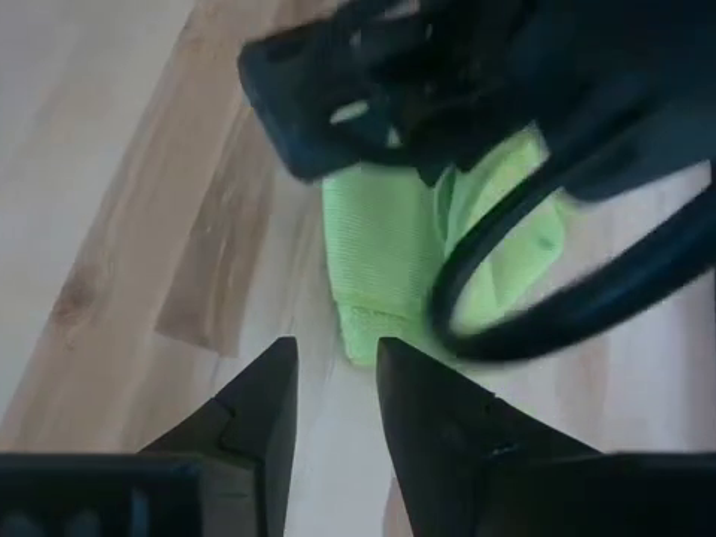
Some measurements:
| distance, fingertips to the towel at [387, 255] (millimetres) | 155 |
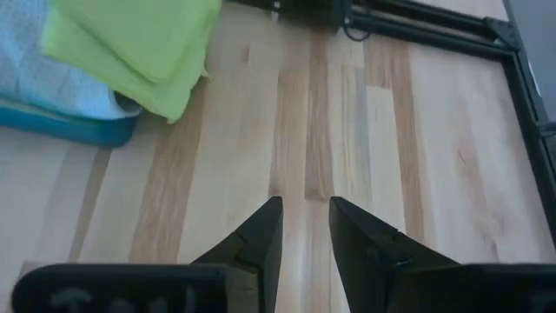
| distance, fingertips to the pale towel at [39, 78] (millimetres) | 284 |
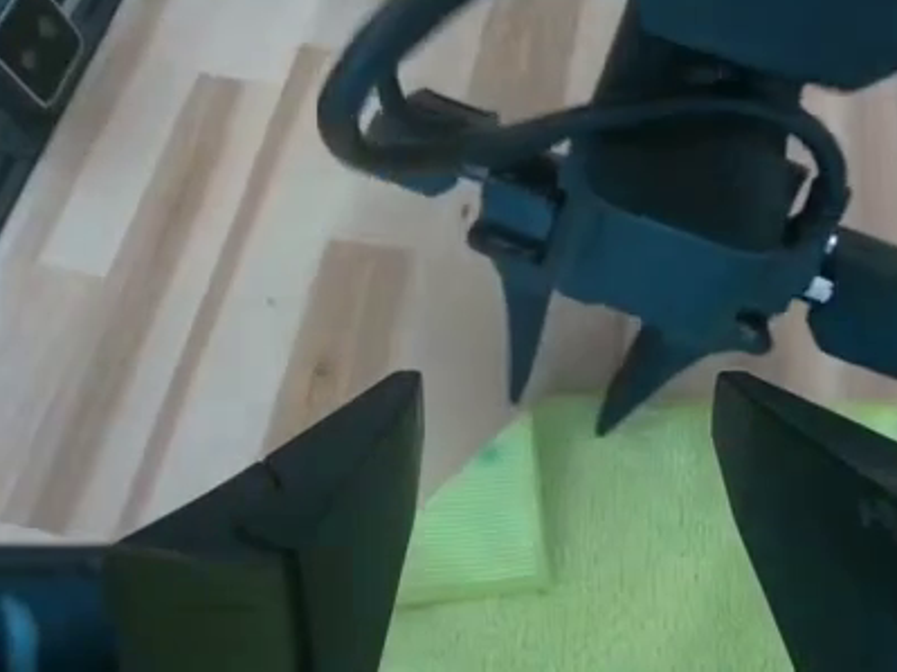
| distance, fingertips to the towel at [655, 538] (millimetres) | 188 |
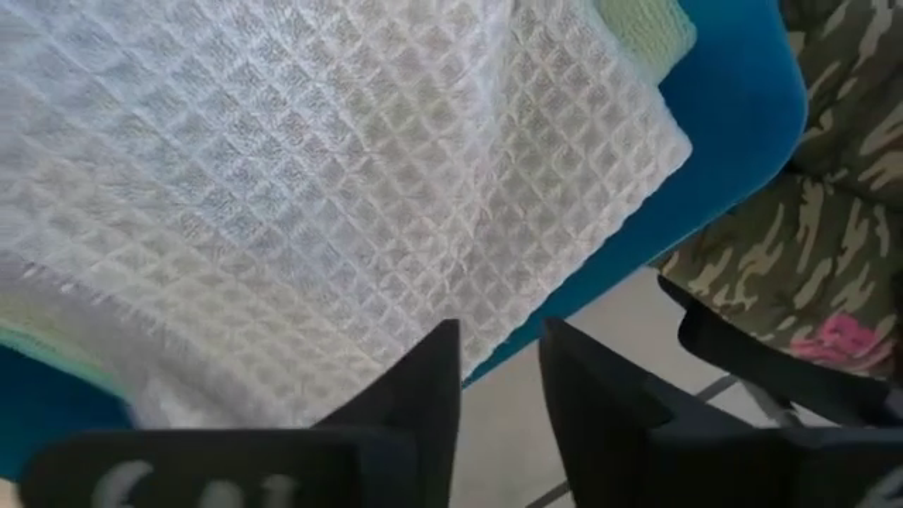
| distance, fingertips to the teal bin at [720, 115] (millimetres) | 94 |
